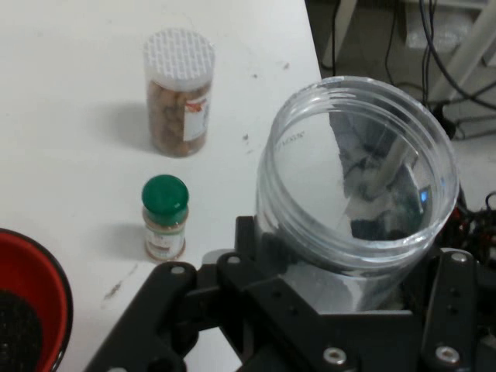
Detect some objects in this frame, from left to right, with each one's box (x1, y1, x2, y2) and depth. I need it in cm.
- red bowl: [0, 229, 73, 372], 38.3 cm
- green lid spice jar: [142, 175, 189, 261], 36.0 cm
- plastic jar of nuts: [144, 29, 215, 157], 41.3 cm

